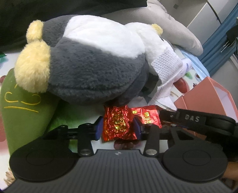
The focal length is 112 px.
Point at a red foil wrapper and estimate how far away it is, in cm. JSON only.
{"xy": [119, 124], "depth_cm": 15.7}
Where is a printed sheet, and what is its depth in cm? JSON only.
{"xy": [192, 74], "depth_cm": 44.0}
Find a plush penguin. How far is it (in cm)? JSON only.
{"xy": [92, 62], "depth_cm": 10.1}
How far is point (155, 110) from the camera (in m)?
0.180
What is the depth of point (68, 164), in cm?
4.6
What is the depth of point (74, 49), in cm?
9.7
